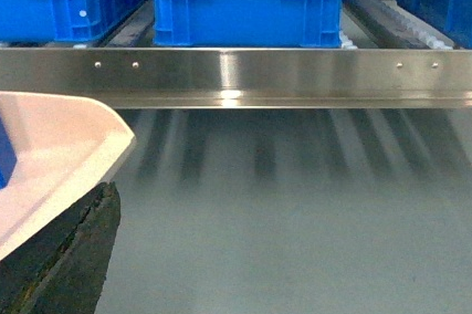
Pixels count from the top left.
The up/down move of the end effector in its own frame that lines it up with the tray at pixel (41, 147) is 101 millimetres down.
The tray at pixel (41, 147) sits 238 millimetres from the gripper's fingertips.
